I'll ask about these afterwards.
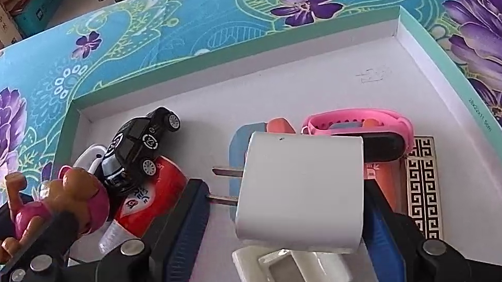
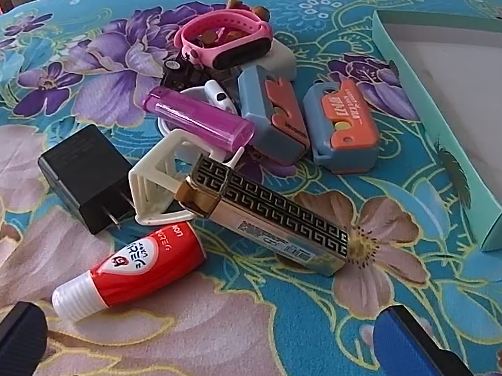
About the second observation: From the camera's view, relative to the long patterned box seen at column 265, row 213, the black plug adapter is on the left.
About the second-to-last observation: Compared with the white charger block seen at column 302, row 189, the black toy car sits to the left in the photo.
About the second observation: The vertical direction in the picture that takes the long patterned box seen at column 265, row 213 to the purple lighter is up.
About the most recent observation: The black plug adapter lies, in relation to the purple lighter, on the left side of it in the image.
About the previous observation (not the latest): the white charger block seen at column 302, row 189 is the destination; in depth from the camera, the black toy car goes closer
